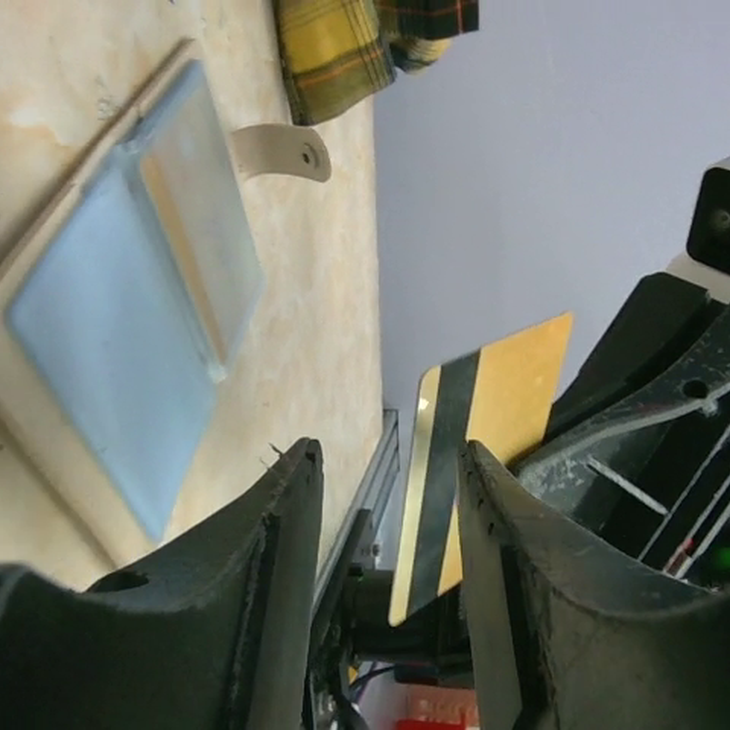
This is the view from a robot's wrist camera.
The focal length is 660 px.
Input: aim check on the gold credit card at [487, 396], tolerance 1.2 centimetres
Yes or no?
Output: No
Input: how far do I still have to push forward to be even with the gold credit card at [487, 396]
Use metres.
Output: About 0.015 metres along the axis.
